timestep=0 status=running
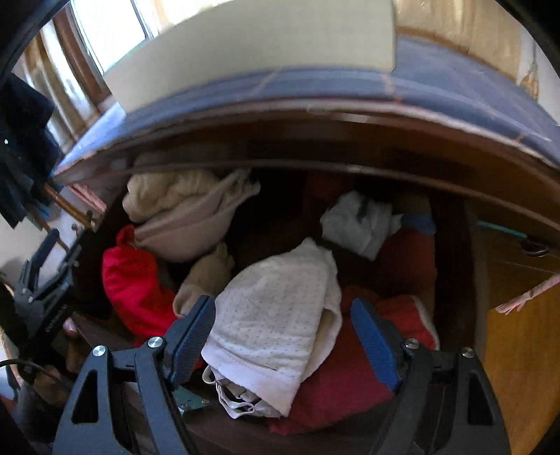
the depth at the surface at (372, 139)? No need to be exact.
~10 cm

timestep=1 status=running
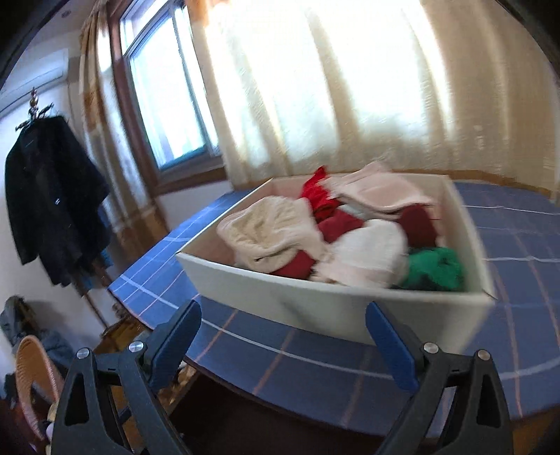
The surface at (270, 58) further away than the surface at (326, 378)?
Yes

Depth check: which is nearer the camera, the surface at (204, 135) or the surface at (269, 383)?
The surface at (269, 383)

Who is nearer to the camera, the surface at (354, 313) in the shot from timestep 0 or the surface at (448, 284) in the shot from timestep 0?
The surface at (354, 313) in the shot from timestep 0

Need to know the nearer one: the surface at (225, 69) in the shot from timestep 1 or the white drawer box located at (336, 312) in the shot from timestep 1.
The white drawer box located at (336, 312) in the shot from timestep 1

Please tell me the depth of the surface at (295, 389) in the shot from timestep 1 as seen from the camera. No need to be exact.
~15 cm

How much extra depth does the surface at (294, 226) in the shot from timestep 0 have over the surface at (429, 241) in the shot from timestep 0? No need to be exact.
~6 cm

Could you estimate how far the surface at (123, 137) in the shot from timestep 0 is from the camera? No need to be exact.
~15 cm

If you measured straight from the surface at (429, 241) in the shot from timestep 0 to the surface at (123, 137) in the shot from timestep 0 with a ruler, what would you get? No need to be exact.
~32 cm

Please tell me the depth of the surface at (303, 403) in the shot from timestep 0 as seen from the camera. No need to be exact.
~12 cm

